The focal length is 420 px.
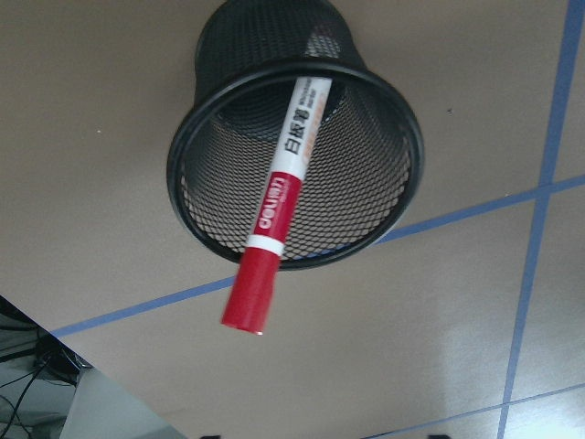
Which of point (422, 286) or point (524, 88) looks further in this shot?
point (422, 286)

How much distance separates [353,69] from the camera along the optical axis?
0.499ft

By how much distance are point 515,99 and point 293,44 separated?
0.185 metres

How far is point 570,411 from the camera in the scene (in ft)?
2.194

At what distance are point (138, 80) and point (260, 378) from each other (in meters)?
0.343

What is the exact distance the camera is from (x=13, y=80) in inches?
9.37

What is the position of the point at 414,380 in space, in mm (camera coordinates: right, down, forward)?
(149, 195, 518)

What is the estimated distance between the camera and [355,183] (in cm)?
21.6

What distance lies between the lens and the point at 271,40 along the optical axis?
18.2 centimetres

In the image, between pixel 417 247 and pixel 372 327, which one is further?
pixel 372 327

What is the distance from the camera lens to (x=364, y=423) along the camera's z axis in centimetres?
58.0

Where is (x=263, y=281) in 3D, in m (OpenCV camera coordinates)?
(-0.010, 0.021, 0.148)

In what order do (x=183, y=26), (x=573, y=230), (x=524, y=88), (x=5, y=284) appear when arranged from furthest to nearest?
1. (x=573, y=230)
2. (x=5, y=284)
3. (x=524, y=88)
4. (x=183, y=26)

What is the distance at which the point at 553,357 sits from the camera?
0.536 metres

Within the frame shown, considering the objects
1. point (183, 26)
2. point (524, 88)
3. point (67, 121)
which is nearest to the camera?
point (183, 26)

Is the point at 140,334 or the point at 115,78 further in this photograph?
the point at 140,334

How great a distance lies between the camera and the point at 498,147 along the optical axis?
12.24 inches

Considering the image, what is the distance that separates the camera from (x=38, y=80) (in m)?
0.240

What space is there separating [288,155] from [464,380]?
49.4 cm

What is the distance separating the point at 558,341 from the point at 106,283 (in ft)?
1.669

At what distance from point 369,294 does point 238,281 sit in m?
0.269

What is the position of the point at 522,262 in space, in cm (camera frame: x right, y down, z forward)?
(21.7, 3.8, 39.9)

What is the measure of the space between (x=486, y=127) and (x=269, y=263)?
0.729ft
